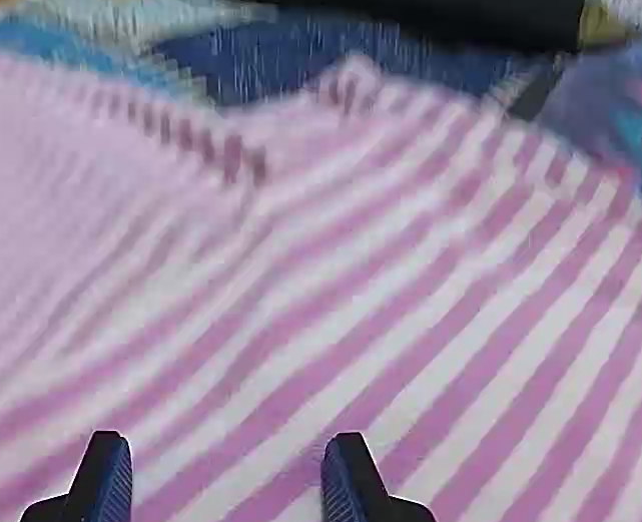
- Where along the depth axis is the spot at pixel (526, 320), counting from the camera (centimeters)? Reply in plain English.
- The camera is separated from the spot at pixel (526, 320) by 17.4 cm.
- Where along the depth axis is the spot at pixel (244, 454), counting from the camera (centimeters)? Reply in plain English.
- The camera is separated from the spot at pixel (244, 454) by 14.1 cm.
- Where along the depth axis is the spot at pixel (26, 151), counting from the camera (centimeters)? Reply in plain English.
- The camera is separated from the spot at pixel (26, 151) by 24.5 cm.
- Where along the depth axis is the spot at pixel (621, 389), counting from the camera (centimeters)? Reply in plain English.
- The camera is separated from the spot at pixel (621, 389) by 15.8 cm.
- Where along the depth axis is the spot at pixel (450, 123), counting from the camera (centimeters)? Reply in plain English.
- The camera is separated from the spot at pixel (450, 123) by 23.1 cm.
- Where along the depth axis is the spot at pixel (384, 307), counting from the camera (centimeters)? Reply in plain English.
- The camera is separated from the spot at pixel (384, 307) by 17.6 cm.
